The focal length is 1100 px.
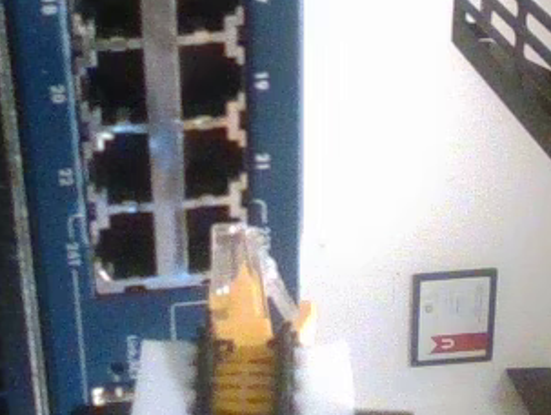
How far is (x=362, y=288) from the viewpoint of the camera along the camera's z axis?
4.116 metres

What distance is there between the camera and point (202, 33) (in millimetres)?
167

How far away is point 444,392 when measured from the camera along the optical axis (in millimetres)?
4472

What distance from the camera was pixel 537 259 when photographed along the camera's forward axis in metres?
4.093

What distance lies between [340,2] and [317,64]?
8.68 inches

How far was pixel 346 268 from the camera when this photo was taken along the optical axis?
4062 millimetres

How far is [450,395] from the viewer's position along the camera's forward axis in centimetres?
449.6

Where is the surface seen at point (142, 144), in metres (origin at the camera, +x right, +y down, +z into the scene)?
(-0.021, -0.010, 0.175)

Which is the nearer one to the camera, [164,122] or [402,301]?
[164,122]

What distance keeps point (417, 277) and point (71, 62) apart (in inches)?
155.43

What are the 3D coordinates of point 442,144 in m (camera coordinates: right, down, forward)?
(0.567, -0.213, 3.757)

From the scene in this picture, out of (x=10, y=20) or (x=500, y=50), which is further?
(x=500, y=50)

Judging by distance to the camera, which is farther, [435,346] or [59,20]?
[435,346]

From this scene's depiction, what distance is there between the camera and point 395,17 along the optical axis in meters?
3.431

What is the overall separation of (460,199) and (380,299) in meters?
0.508

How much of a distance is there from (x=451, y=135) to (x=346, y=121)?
0.367 m

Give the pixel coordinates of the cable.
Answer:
[239, 375]

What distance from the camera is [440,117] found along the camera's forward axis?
3692 millimetres
